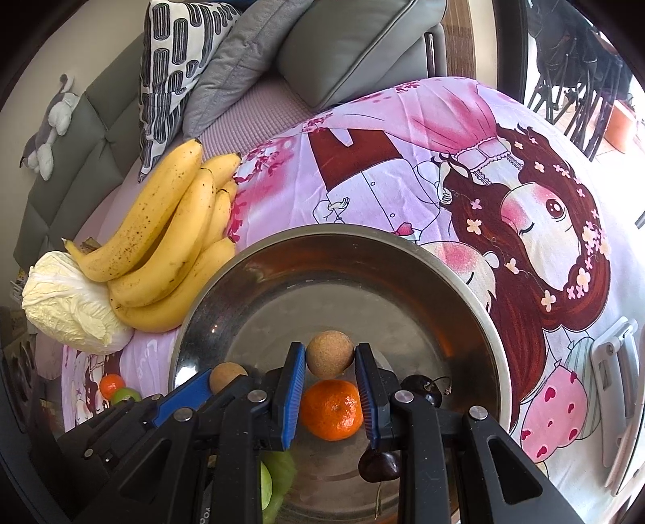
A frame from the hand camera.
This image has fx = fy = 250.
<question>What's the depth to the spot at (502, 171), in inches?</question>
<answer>6.3 in</answer>
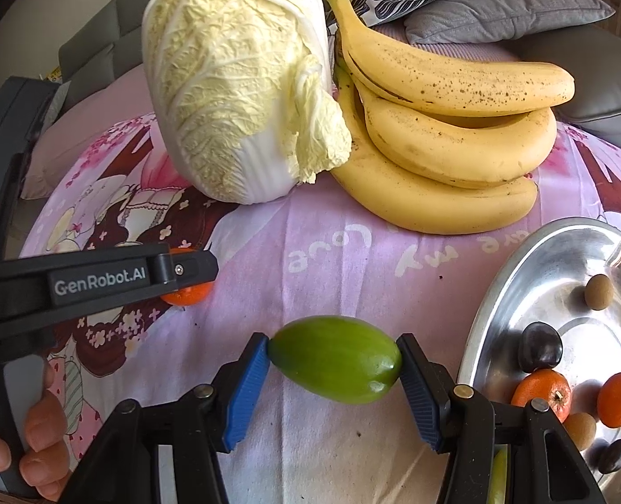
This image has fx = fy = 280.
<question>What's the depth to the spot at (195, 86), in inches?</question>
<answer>3.9 in</answer>
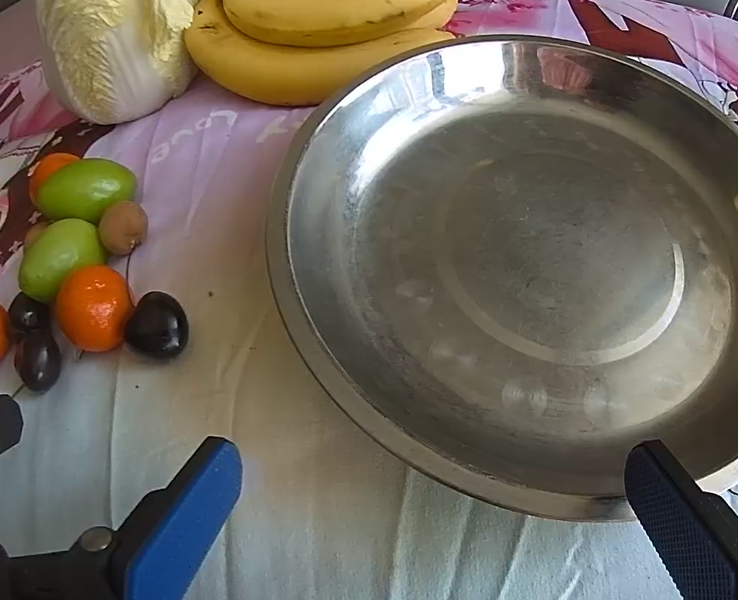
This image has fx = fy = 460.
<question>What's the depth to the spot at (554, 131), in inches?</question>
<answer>8.6 in</answer>
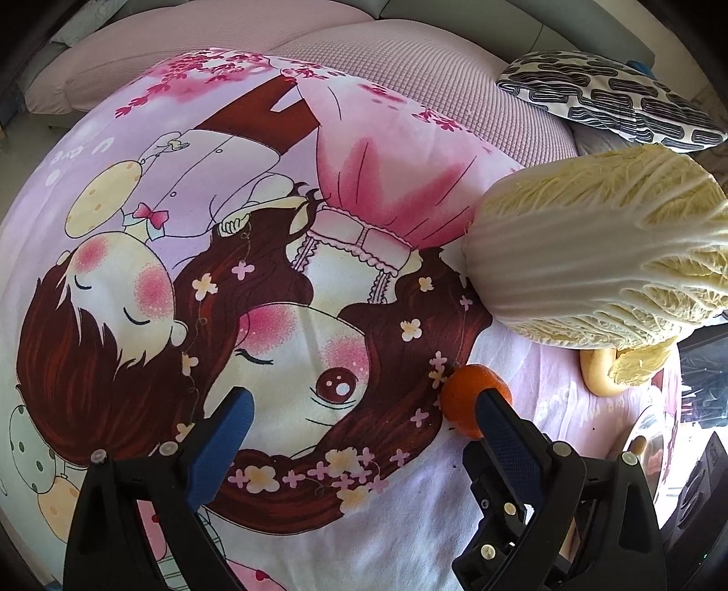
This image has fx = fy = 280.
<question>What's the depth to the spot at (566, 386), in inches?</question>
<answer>6.7 in</answer>
